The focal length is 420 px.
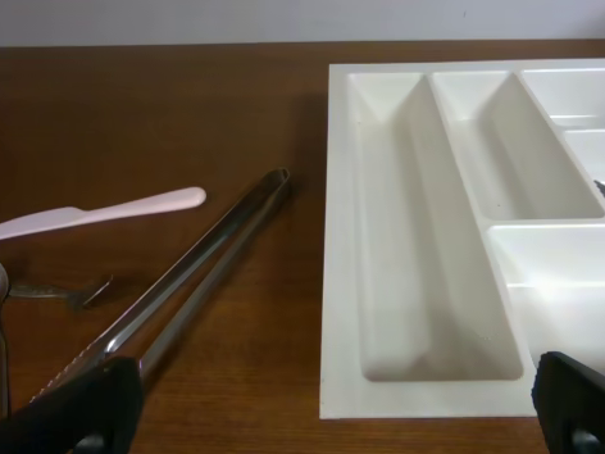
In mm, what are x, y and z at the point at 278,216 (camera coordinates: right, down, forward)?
(-18, -8, 330)

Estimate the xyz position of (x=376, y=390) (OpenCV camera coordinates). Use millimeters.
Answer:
(33, 72, 179)

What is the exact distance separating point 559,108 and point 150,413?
43.0cm

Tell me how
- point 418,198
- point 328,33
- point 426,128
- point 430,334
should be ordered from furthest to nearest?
point 328,33 > point 426,128 > point 418,198 > point 430,334

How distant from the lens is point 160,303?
0.915 feet

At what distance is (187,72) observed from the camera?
52.5 cm

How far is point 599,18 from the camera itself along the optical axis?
509 mm

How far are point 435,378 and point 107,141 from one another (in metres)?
0.372

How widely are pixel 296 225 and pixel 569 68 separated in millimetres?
297

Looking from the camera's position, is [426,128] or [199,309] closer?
[199,309]

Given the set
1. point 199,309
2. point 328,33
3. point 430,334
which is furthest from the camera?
point 328,33

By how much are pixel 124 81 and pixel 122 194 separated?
0.725 feet

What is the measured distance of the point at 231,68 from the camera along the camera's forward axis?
0.524 metres

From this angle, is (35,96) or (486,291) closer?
(486,291)

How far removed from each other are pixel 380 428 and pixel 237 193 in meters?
0.217

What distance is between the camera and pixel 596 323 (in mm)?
239

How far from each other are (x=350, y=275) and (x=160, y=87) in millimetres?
383

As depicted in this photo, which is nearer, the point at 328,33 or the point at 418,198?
the point at 418,198

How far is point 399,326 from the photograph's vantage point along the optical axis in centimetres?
25.2

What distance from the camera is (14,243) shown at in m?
0.334

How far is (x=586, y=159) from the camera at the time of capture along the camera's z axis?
319 millimetres

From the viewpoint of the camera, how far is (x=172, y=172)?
0.382 metres

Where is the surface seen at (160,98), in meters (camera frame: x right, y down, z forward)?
(-0.157, -0.144, 0.481)
